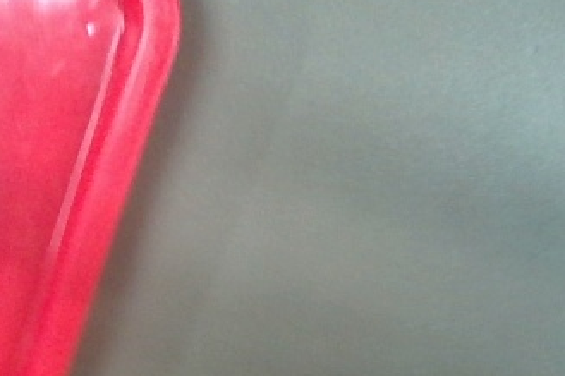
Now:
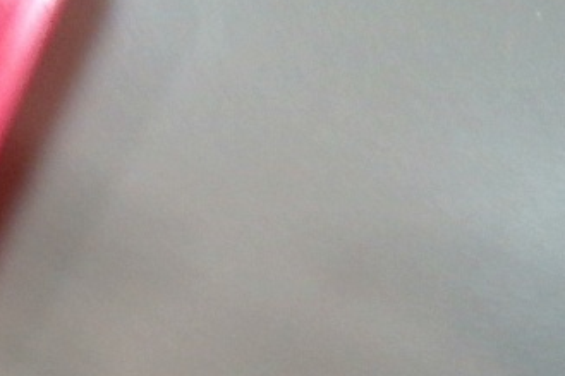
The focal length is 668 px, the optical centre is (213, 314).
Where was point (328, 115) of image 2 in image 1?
[452, 121]
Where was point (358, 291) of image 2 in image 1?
[492, 288]
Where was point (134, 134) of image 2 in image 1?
[249, 171]
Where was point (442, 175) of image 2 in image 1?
out of view
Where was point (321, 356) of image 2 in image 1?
[460, 355]
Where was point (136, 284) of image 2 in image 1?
[266, 320]
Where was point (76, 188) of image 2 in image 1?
[192, 235]
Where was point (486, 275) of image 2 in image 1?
out of view
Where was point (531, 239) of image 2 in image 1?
out of view
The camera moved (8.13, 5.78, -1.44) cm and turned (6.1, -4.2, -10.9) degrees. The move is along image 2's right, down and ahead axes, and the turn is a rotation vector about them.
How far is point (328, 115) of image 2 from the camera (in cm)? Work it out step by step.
In image 1: (452, 121)
Lens distortion: small
Corrected for the turn = (452, 121) rotated by (-6.1, 4.2, 10.9) degrees = (529, 244)
Parallax in x = 529 − 328 = 201 px
Pixels from centre = 529 − 213 = 316 px
Depth = (focal length × move right − pixels from centre × move ahead) ÷ parallax = (668 × 8.13 − 316 × (-1.44)) ÷ 201 = (5430.84 − (-455.04)) ÷ 201 = 5885.88 ÷ 201 = 29.3 cm
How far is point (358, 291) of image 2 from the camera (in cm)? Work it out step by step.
In image 1: (492, 288)
Lens distortion: small
Corrected for the turn = (492, 288) rotated by (-6.1, 4.2, 10.9) degrees = (546, 419)
Parallax in x = 546 − 358 = 188 px
Pixels from centre = 546 − 213 = 333 px
Depth = (focal length × move right − pixels from centre × move ahead) ÷ parallax = (668 × 8.13 − 333 × (-1.44)) ÷ 188 = (5430.84 − (-479.52)) ÷ 188 = 5910.36 ÷ 188 = 31.4 cm
